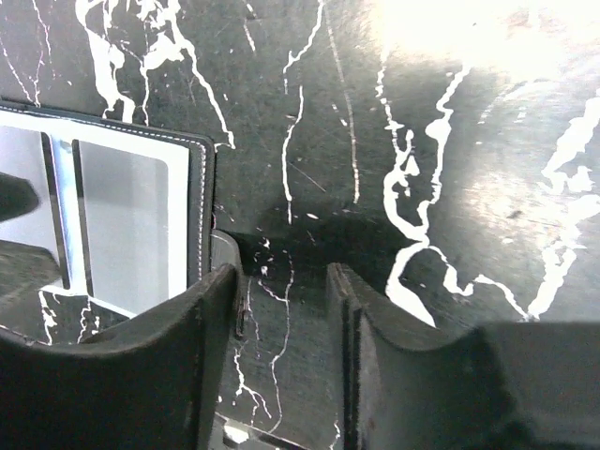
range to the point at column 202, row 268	0.174 m
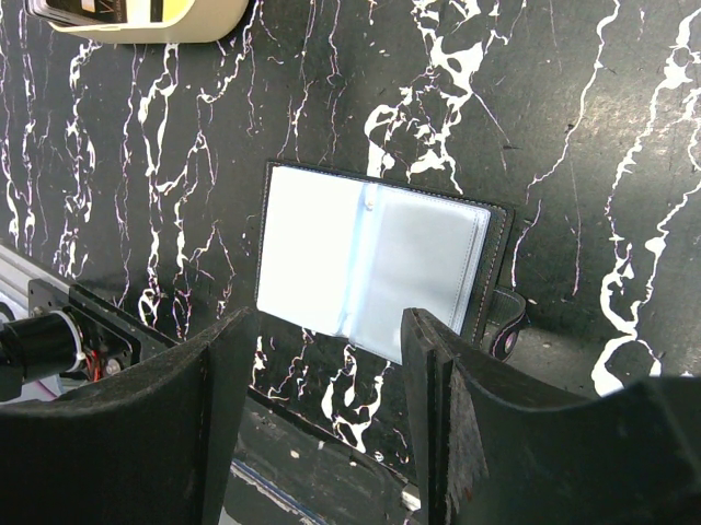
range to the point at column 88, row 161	0.398 m
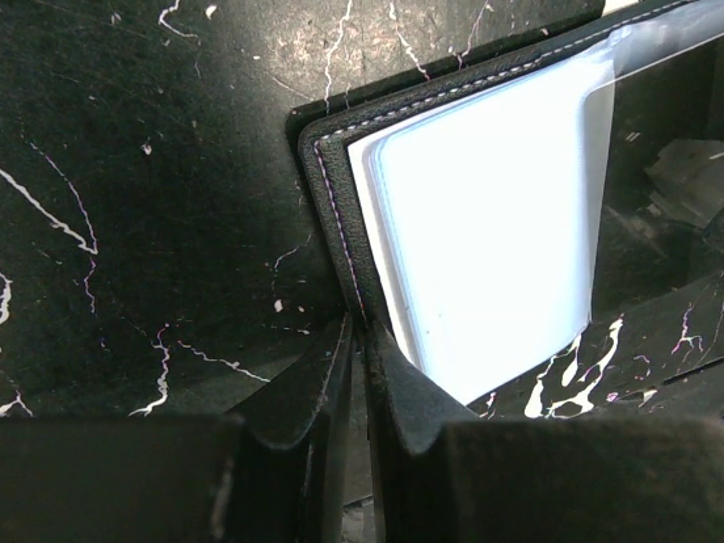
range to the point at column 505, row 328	0.157 m
